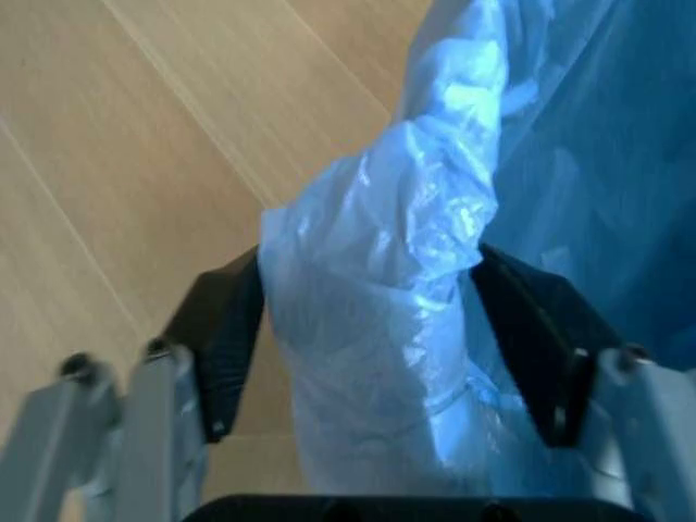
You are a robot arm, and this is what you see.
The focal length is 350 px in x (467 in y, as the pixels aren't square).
Between the spot at (33,331) and the spot at (48,59), how much farther out is the latter?
A) 3.4 centimetres
B) 5.9 centimetres
C) 1.9 centimetres
D) 10.4 centimetres

B) 5.9 centimetres

What's the depth to the spot at (213,107)?
A) 20.8 centimetres
B) 36.4 centimetres

B) 36.4 centimetres

Of the two, the spot at (144,190) and the spot at (532,207), which one is farther back?
A) the spot at (532,207)
B) the spot at (144,190)

B) the spot at (144,190)

